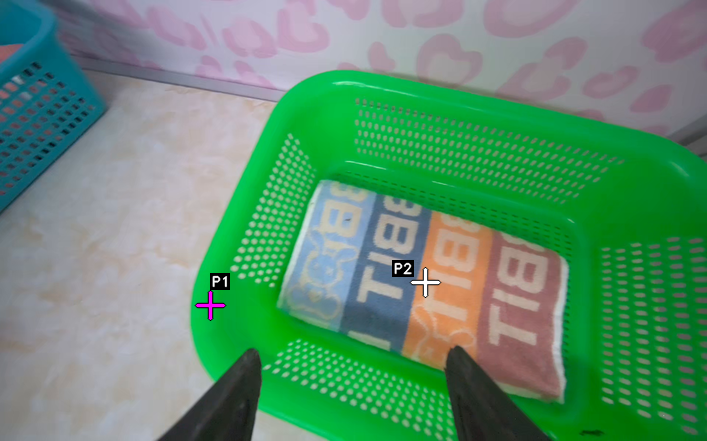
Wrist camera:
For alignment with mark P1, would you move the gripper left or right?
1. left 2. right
1
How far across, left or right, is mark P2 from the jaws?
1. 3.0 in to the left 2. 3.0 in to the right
2
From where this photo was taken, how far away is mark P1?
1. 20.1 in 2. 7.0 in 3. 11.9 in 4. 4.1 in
2
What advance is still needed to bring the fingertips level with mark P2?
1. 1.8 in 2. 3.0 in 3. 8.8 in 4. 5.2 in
4
